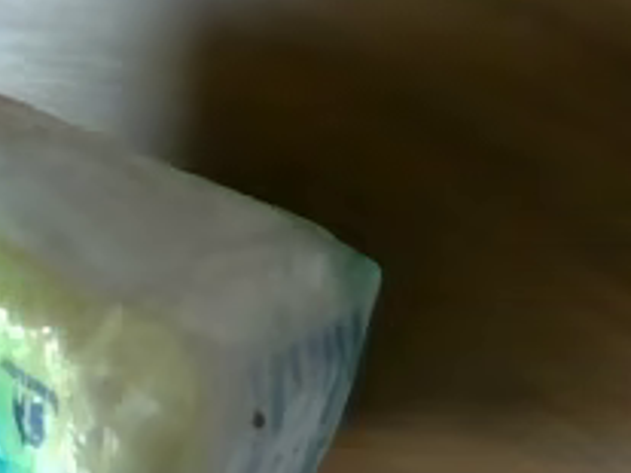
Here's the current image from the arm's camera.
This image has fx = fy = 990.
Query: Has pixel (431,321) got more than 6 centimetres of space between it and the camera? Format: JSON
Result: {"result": true}
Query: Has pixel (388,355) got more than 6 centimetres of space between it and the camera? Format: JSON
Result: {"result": true}
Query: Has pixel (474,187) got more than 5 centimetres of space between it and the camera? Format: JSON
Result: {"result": true}
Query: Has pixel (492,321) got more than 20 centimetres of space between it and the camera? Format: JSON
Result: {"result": false}
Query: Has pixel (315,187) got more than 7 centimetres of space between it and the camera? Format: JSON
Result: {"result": true}
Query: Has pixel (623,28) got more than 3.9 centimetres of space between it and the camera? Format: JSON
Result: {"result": true}
